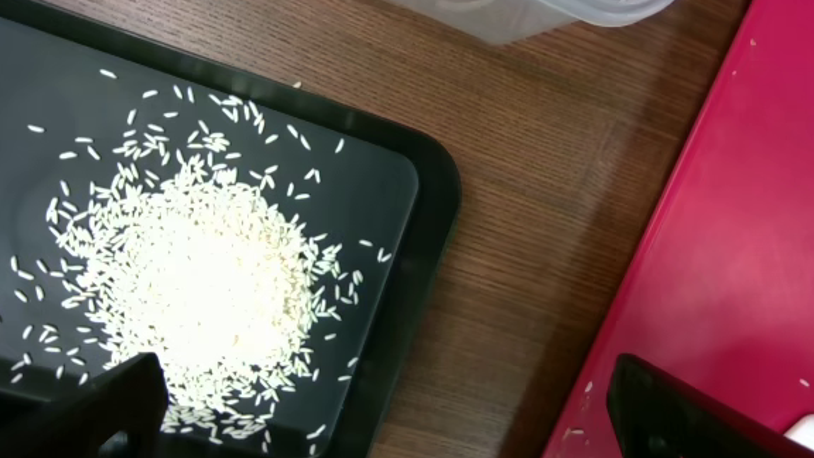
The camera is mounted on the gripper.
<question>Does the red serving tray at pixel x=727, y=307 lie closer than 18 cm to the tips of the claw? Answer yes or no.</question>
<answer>no</answer>
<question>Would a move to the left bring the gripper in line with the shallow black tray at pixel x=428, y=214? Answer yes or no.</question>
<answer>no</answer>
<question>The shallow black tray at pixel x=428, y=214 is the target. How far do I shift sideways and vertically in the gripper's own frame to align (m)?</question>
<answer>Right 0.018 m / down 0.022 m.</answer>
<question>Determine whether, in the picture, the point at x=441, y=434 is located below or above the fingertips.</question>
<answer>Below.</answer>
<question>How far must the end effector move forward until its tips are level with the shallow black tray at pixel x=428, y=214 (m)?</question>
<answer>0.122 m.</answer>
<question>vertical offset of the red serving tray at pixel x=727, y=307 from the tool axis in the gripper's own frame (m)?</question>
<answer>Down 0.078 m.</answer>
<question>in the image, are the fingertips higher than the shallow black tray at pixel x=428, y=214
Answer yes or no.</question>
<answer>No.</answer>
